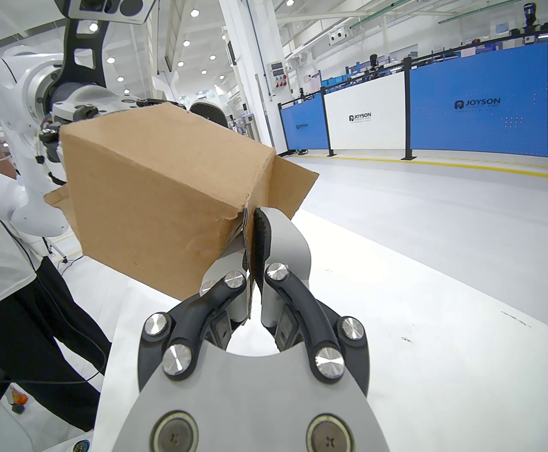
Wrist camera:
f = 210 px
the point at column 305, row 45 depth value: 472 centimetres
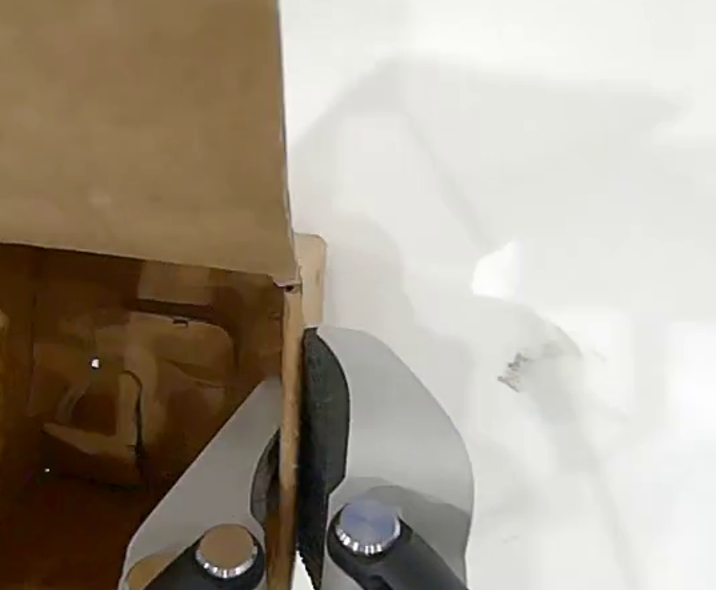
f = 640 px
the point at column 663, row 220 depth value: 16 centimetres
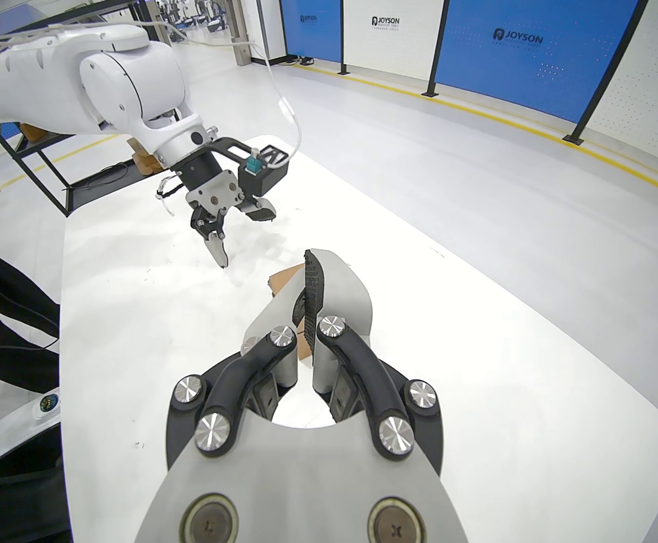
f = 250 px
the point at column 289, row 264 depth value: 42 centimetres
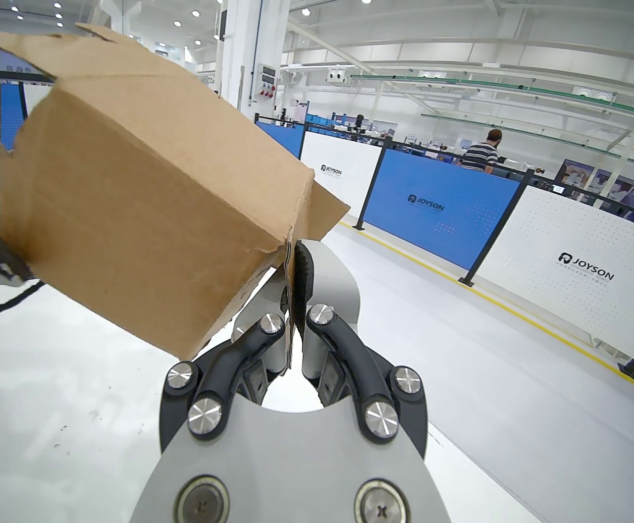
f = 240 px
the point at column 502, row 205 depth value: 223 centimetres
